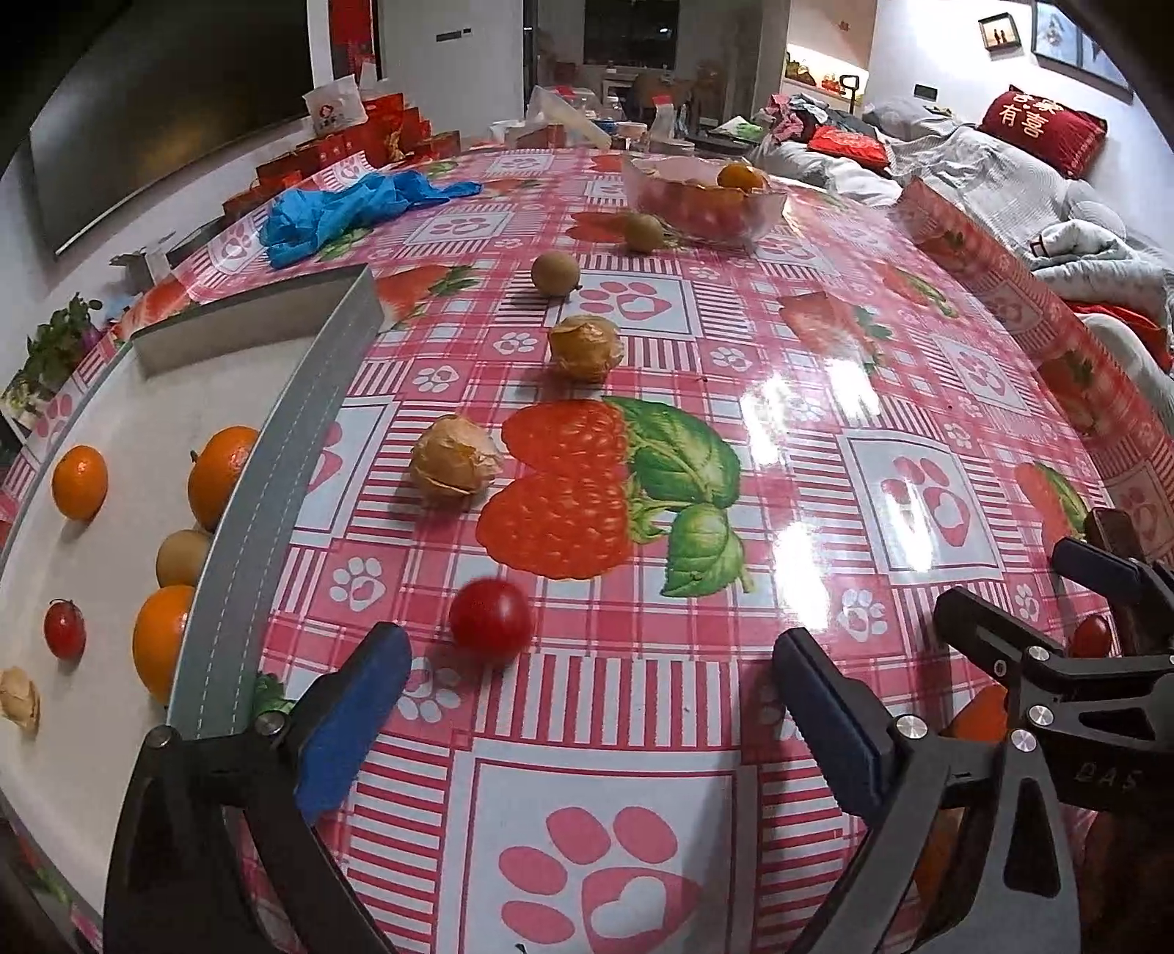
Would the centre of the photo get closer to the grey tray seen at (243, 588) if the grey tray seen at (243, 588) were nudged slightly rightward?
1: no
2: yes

2

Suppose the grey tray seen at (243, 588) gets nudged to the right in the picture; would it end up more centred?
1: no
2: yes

2

